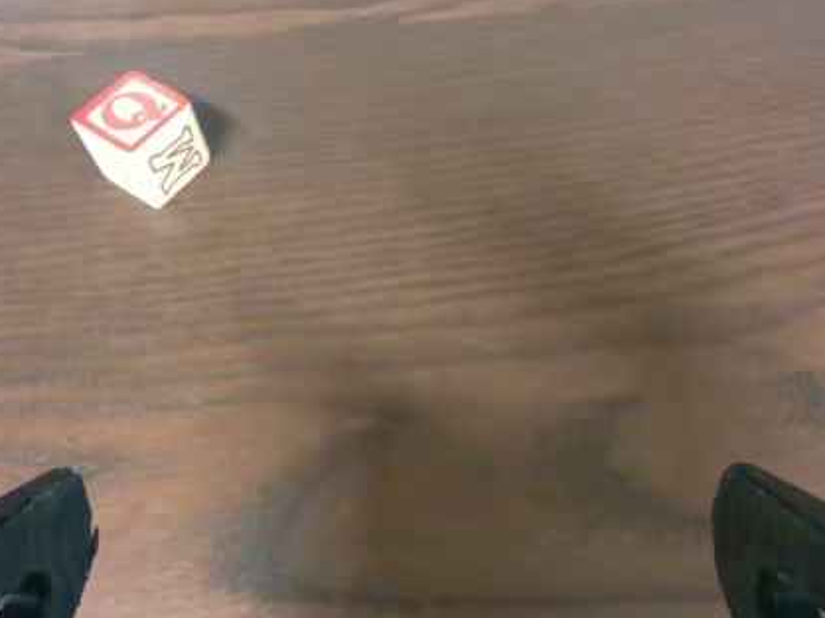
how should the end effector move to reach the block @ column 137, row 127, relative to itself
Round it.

The TCP reaches the block @ column 137, row 127 after a tool-frame translation of 9 cm to the left, 3 cm up and 14 cm forward.

